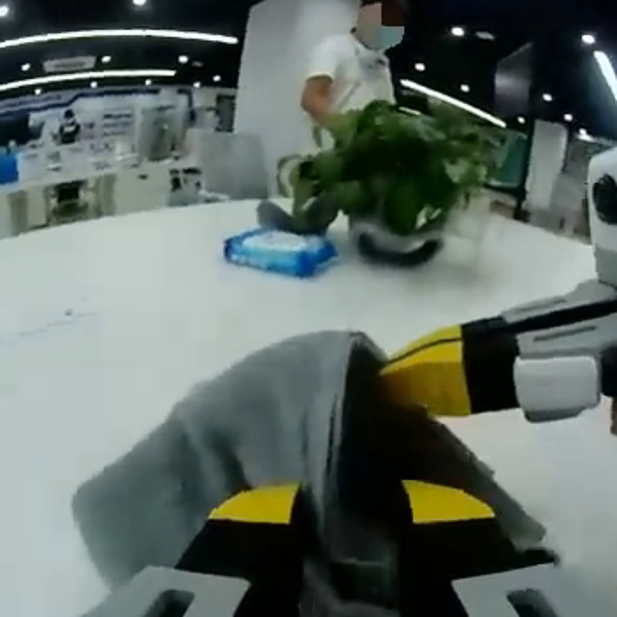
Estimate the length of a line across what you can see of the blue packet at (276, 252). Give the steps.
Real size ≈ 18.4 cm
Edges: (224, 245), (333, 260)
Size in the image = √((333 - 224)² + (260 - 245)²) = 110 px
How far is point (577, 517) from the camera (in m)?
0.210
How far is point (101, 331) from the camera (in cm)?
36.0
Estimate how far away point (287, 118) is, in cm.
318.5
